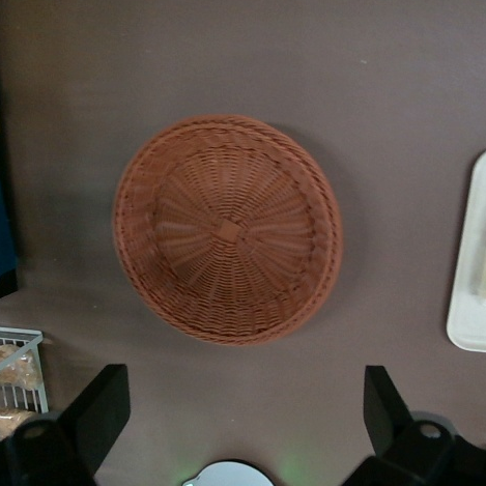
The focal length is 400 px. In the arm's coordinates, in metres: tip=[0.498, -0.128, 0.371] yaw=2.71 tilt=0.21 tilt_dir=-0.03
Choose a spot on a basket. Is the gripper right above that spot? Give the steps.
Basket: pixel (227, 226)
Where the gripper would land: (321, 218)
Gap right in the picture ≈ -0.125 m
Gap up in the picture ≈ -0.018 m
Picture right, in the arm's axes = (cos(yaw), sin(yaw)) = (cos(2.71), sin(2.71)) = (-0.908, 0.418)
Picture up, in the arm's axes = (-sin(yaw), cos(yaw)) = (-0.418, -0.908)
Move = gap right * picture right + gap up * picture up = -0.125 * (-0.908, 0.418) + (-0.018) * (-0.418, -0.908) = (0.121, -0.036) m
Target = tip + move = (0.498, -0.128) + (0.121, -0.036) = (0.619, -0.164) m
Distance to move = sqrt(0.121^2 + (-0.036)^2) = 0.126 m
Lined up (within 0.02 m)? 0.126 >= 0.02, so no
